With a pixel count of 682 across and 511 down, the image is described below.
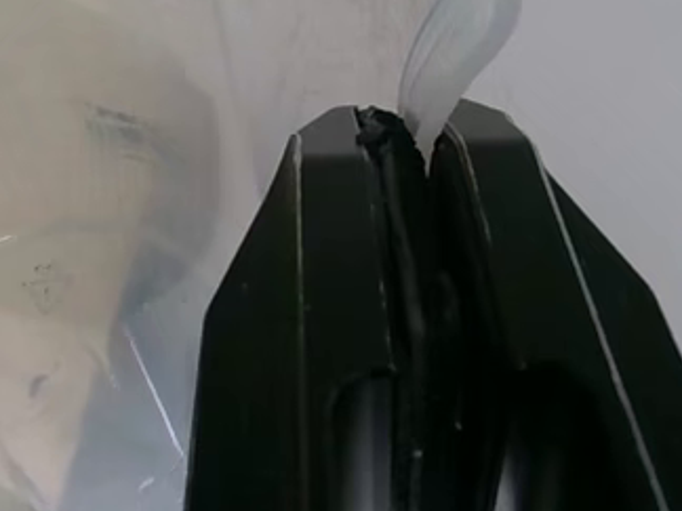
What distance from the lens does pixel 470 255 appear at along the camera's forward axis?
0.06 m

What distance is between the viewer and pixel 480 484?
6.1 cm

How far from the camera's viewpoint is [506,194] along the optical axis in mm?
65

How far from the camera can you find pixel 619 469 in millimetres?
53

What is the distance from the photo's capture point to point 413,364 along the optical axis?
0.06 metres

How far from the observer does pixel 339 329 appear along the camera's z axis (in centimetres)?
5.7

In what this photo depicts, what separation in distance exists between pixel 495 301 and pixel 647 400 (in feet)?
0.04

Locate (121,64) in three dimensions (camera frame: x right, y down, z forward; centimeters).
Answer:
(-4.0, -3.5, 14.8)

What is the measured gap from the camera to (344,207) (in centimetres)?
6.5

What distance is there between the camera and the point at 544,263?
61 mm

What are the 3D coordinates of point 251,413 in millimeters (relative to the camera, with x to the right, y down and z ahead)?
(-5, 9, 51)

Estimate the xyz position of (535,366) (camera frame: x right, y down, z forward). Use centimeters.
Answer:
(1.3, 0.7, 5.7)

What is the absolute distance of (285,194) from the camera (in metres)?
0.07
